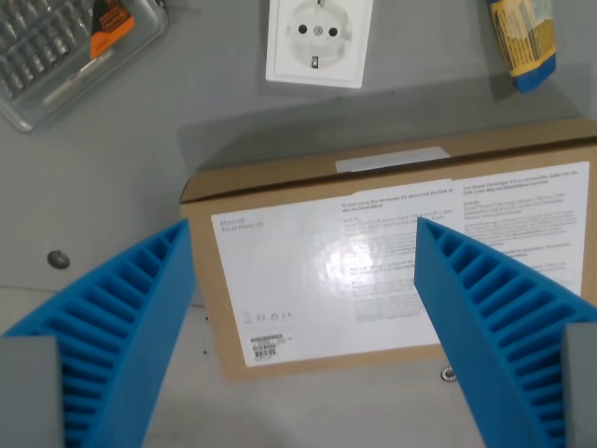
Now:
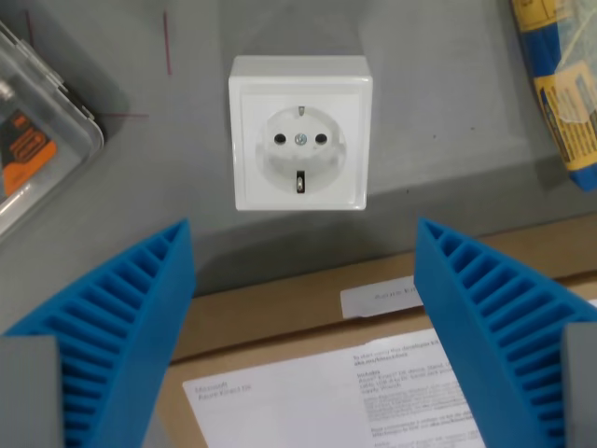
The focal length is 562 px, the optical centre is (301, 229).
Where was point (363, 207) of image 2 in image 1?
[359, 87]
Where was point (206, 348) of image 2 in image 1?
[232, 189]
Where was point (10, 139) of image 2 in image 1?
[101, 12]
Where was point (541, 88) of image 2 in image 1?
[495, 11]
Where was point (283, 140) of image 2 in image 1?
[304, 30]
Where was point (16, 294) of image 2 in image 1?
[78, 152]
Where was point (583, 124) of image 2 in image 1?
[523, 40]
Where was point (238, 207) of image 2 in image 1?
[267, 78]
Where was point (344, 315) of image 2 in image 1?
[338, 170]
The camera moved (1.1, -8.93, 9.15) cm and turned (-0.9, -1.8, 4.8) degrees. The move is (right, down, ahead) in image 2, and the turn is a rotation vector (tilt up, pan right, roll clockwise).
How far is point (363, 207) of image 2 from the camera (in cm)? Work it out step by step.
Same point in image 1: (359, 87)
Lens distortion: small
Without the rotation = (359, 87) rotated by (0.9, 1.8, -4.8) degrees = (365, 72)
Shift in y = 72 - 207 = -135 px
Pixels from centre = 72 - 229 = -157 px
Depth = (focal length * move down - pixels from centre * move ahead) / shift = (562 * (-8.93) - (-157) * 9.15) / (-135) = (-5018.66 - (-1436.55)) / (-135) = -3582.11 / (-135) = 26.5 cm
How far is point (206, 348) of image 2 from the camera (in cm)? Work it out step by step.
Same point in image 1: (232, 189)
Lens distortion: small
Without the rotation = (232, 189) rotated by (0.9, 1.8, -4.8) degrees = (246, 185)
Shift in y = 185 - 348 = -163 px
Pixels from centre = 185 - 229 = -44 px
Depth = (focal length * move down - pixels from centre * move ahead) / shift = (562 * (-8.93) - (-44) * 9.15) / (-163) = (-5018.66 - (-402.6)) / (-163) = -4616.06 / (-163) = 28.3 cm
